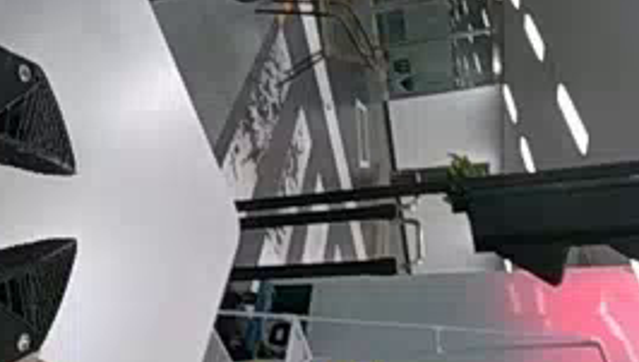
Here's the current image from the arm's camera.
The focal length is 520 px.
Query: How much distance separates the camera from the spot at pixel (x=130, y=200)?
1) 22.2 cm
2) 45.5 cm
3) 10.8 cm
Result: 2)
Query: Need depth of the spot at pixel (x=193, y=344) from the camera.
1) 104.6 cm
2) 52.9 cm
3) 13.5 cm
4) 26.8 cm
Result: 2)
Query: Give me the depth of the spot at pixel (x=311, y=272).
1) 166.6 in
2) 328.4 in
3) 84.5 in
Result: 3)
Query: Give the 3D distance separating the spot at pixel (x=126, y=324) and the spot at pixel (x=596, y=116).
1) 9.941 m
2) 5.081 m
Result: 2)
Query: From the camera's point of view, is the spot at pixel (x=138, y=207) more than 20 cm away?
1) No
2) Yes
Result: 2)
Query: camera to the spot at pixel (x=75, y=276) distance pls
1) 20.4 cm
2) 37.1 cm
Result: 2)
